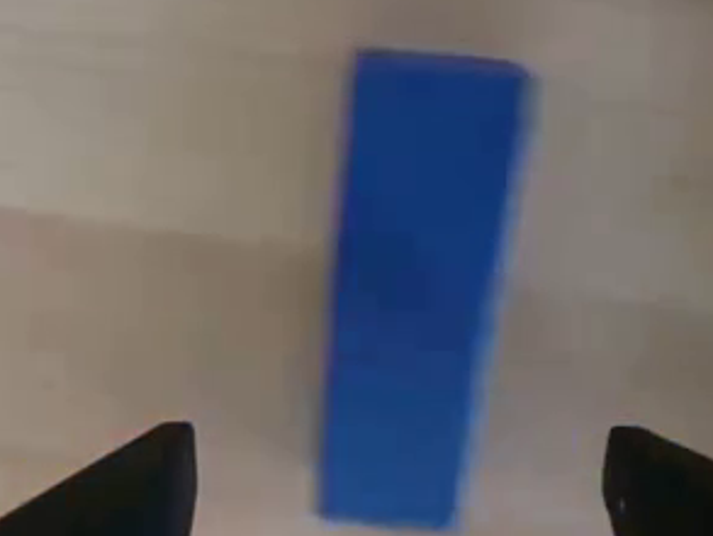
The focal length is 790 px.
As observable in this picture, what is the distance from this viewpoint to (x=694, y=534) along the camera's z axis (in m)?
0.084

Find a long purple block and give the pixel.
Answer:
(410,283)

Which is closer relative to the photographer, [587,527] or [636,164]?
[636,164]

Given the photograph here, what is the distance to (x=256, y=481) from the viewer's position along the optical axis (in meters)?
0.144

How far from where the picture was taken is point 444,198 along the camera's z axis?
10.9 cm

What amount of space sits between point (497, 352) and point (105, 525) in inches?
3.08

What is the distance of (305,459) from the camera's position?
0.466 feet

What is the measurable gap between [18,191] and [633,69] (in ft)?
0.315

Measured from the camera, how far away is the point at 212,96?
11.8 centimetres

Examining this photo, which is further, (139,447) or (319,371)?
(319,371)

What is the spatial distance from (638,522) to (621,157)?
5.3 centimetres

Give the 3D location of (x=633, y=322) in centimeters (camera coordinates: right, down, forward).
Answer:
(4.5, 0.9, 12.8)

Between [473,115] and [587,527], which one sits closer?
[473,115]

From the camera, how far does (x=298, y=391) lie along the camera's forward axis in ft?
0.448

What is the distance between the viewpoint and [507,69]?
0.357 ft

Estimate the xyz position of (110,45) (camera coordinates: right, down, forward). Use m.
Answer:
(-0.036, -0.033, 0.116)

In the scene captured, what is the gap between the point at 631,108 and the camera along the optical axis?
0.115m
